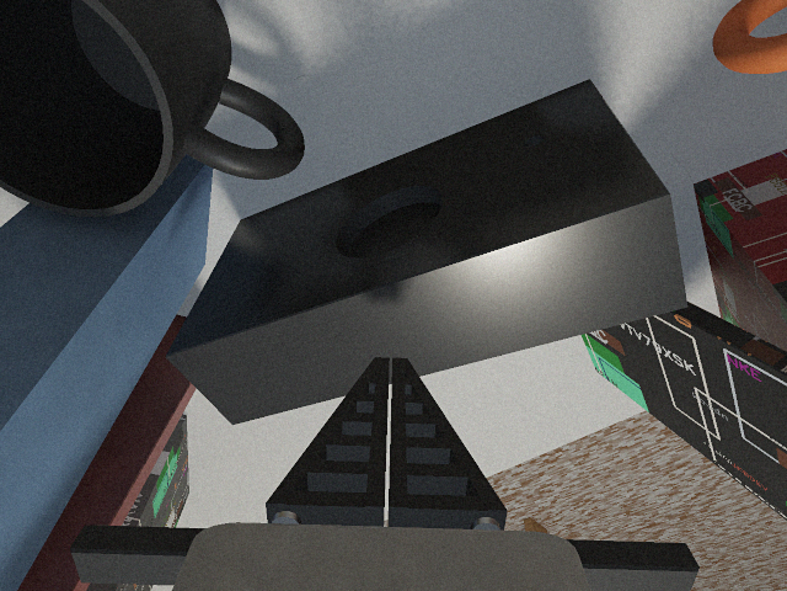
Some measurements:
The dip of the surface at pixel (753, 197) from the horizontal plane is 90°.
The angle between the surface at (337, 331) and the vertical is 90°.
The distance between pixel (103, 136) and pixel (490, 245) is 0.157 meters.
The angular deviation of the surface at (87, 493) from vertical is 13°.
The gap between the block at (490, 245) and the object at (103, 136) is 0.028 meters.
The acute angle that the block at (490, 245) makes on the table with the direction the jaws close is 26°.
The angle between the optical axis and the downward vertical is 39°.
